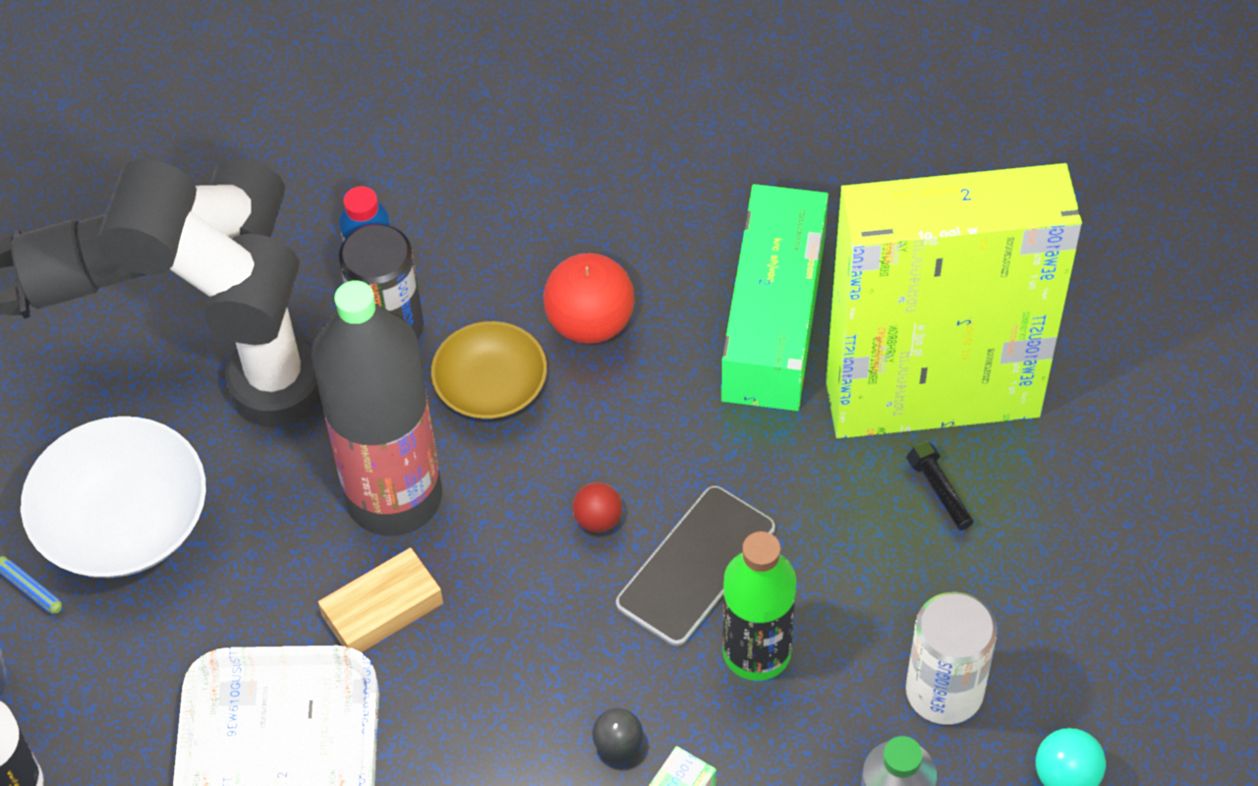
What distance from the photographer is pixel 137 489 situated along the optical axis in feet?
7.49

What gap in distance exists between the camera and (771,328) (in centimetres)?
228.1

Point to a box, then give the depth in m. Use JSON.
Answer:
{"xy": [948, 298], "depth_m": 2.126}

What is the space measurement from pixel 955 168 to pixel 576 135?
373 mm

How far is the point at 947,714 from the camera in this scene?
6.966 ft

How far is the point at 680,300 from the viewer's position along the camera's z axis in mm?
2385

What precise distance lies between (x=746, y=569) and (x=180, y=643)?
51.5cm

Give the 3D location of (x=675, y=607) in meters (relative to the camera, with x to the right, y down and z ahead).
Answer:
(0.041, 0.187, 2.201)

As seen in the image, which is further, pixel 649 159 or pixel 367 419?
pixel 649 159

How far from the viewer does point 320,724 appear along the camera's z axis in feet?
7.07

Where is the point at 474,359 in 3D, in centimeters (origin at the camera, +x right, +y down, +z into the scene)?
(-14.4, -3.1, 234.9)

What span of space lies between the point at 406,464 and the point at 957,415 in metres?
0.51

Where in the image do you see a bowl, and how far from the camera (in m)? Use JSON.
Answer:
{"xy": [113, 497], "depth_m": 2.279}

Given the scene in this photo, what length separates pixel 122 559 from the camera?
2243 mm

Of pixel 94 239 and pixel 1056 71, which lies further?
pixel 1056 71

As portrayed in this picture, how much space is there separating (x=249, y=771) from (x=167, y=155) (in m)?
0.67

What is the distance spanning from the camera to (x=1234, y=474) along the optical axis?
2270 mm

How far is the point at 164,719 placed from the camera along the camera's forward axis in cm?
216.3

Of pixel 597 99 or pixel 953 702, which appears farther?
pixel 597 99
